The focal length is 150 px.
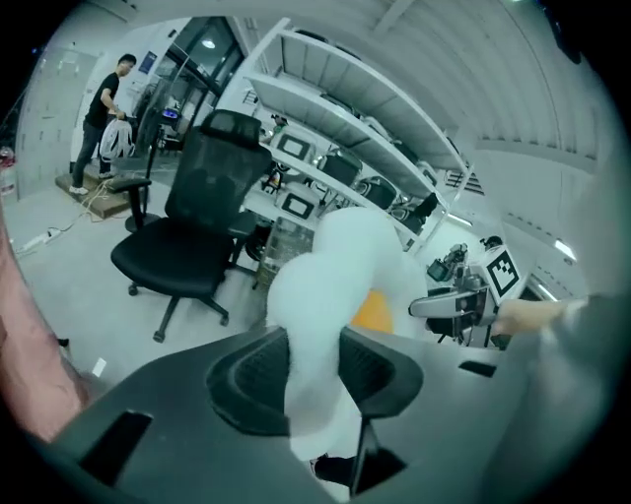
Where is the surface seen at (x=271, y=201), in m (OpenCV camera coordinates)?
(-0.324, -0.428, 1.169)

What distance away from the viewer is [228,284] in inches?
41.27

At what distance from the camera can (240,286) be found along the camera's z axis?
109.6 cm

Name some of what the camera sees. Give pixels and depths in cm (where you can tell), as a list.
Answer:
- black chair [196, 227]: 71.0 cm
- pillow [336, 285]

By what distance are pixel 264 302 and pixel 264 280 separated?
0.74 meters

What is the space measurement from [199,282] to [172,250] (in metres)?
0.23

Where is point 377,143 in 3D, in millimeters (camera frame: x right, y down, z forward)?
(434, -723, 799)

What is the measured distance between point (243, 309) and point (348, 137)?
153.0 cm

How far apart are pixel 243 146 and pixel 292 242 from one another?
598 millimetres

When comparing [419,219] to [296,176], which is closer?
[419,219]

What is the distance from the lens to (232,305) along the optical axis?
928mm

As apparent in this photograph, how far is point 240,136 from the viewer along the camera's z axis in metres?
0.61

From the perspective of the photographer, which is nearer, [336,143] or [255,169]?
[255,169]

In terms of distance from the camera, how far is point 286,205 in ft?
3.45

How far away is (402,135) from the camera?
1.08m

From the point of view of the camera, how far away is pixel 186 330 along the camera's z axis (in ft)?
2.07

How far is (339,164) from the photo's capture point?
0.95 metres

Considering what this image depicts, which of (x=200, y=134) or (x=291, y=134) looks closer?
(x=200, y=134)
